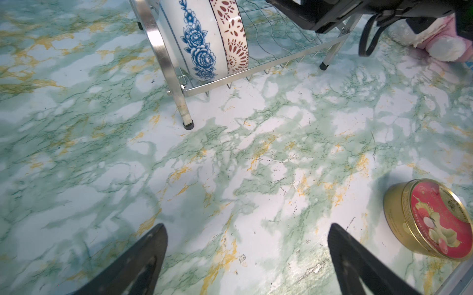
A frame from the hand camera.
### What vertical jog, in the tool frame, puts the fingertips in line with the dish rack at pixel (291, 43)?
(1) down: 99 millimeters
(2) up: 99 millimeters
2

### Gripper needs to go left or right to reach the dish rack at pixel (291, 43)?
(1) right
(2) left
1

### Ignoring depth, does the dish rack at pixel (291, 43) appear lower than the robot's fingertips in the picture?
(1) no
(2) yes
1

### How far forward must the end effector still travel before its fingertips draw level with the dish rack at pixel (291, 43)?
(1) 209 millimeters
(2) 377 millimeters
2

